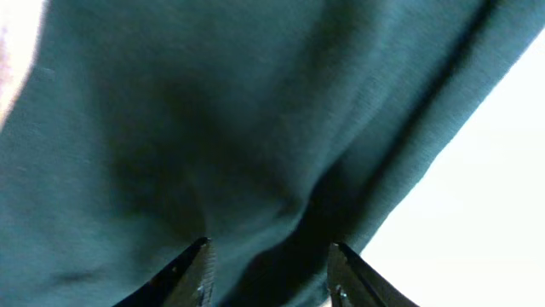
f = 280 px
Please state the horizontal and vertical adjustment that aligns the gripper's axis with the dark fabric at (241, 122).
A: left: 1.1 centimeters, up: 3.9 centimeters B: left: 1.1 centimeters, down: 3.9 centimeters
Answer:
A
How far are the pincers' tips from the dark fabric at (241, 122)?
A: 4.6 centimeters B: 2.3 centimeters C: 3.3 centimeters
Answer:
A
